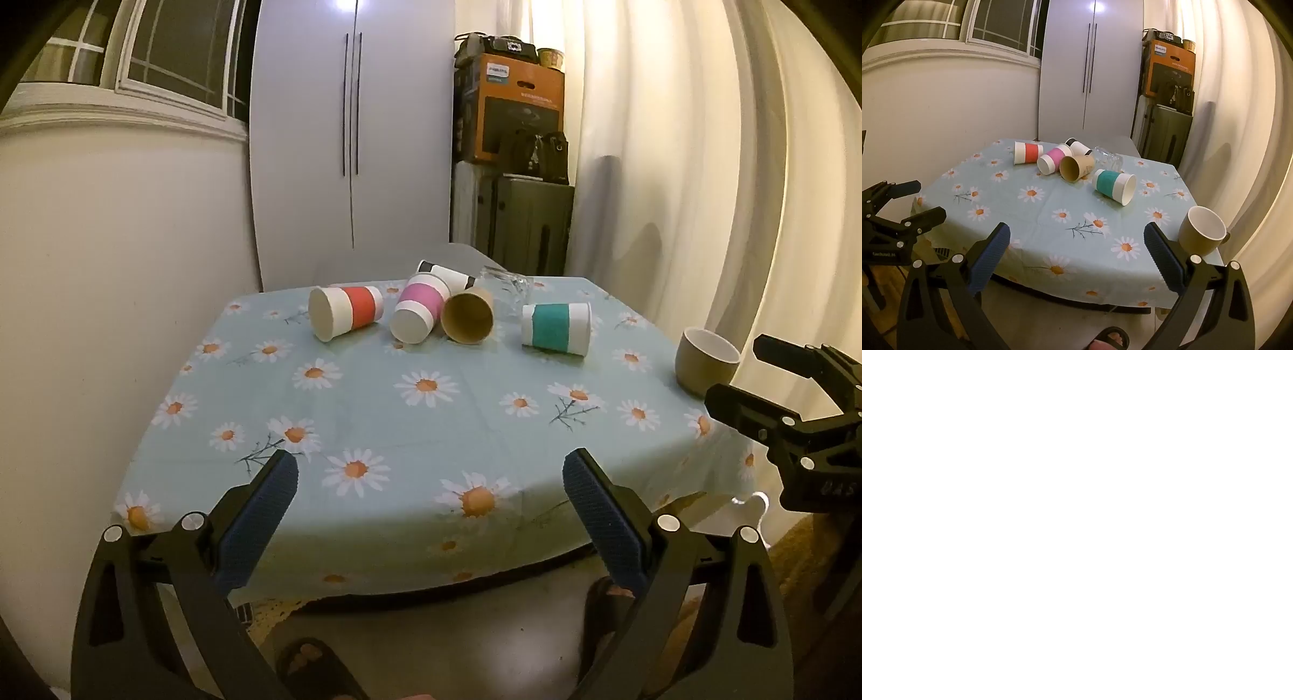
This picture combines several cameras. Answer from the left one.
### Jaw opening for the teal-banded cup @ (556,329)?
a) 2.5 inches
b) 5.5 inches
a

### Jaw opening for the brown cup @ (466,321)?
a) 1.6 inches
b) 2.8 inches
b

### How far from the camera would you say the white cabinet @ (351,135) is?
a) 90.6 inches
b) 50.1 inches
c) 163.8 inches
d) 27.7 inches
b

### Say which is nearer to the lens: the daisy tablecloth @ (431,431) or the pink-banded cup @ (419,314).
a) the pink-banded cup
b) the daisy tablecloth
b

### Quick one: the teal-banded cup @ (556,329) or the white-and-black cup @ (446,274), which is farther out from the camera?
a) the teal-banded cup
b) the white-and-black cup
b

